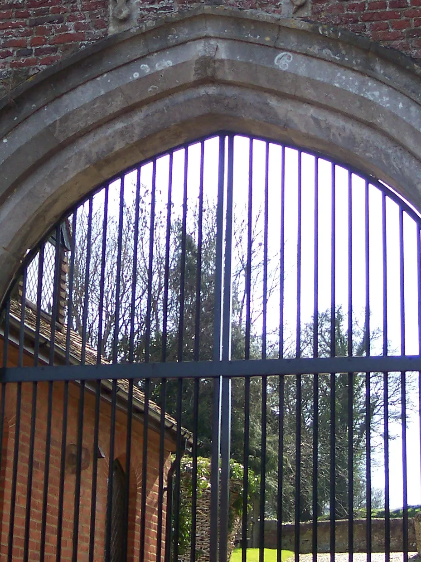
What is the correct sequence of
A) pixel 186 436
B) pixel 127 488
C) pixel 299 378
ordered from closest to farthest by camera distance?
pixel 299 378, pixel 127 488, pixel 186 436

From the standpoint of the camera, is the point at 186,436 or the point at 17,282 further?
the point at 186,436

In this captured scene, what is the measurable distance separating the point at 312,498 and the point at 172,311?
17.6 feet

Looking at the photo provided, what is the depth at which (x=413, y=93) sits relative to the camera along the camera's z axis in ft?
22.2

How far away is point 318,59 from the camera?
700 cm

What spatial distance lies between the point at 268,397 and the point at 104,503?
152 inches

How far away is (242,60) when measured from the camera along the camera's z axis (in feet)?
23.4

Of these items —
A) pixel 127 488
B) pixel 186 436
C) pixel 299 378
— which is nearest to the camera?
pixel 299 378

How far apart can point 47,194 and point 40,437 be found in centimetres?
355

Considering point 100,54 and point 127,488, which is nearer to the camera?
point 100,54

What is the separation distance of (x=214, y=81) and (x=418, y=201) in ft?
5.26

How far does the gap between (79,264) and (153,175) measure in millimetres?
816

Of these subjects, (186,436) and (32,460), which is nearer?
(32,460)

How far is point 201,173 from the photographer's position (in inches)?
295

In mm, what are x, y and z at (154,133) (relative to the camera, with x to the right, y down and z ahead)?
(-381, -1006, 7364)

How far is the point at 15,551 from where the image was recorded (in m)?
9.45

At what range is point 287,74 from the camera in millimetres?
7056

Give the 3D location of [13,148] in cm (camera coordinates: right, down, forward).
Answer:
(-132, -89, 723)

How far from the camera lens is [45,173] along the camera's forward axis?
734 centimetres

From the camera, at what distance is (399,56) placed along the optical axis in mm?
6805

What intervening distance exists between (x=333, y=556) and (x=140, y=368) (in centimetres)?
172

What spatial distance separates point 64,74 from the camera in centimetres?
727

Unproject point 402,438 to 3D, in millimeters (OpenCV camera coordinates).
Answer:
(1151, 948, 6459)
